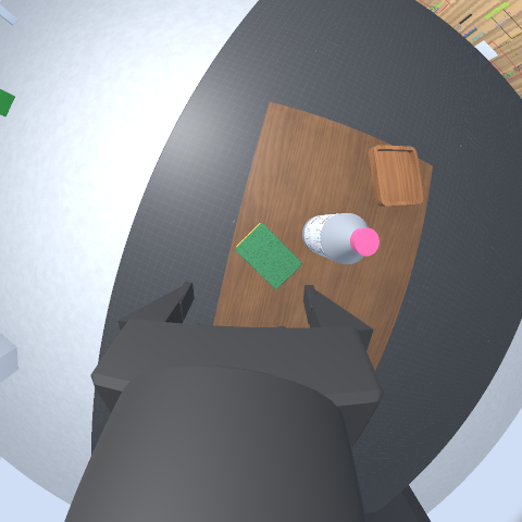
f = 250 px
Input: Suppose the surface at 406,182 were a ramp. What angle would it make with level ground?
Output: around 0°
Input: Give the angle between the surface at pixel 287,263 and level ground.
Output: around 0°
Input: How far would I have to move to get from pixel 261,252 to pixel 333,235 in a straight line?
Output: around 0.128 meters
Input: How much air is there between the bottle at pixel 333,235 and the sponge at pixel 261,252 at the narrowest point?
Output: around 0.026 meters
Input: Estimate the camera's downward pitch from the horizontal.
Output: around 81°
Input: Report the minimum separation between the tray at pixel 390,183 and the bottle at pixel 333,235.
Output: around 0.090 meters
